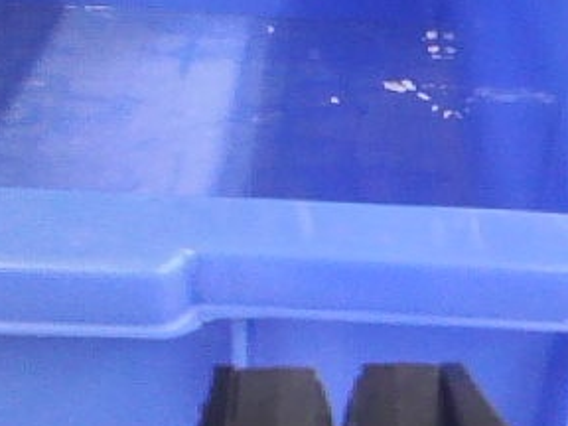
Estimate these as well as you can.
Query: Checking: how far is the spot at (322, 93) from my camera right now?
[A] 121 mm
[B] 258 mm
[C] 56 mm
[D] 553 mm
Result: [D] 553 mm
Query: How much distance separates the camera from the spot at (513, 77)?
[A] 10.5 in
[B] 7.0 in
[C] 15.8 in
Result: [C] 15.8 in
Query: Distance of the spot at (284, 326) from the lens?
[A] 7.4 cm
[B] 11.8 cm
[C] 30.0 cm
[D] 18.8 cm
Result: [D] 18.8 cm
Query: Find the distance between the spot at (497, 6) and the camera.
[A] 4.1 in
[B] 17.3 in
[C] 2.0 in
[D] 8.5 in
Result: [B] 17.3 in
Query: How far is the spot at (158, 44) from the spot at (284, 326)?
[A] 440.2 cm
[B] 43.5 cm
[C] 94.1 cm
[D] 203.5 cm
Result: [B] 43.5 cm
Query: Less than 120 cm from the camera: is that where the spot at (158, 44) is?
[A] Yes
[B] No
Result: [A] Yes
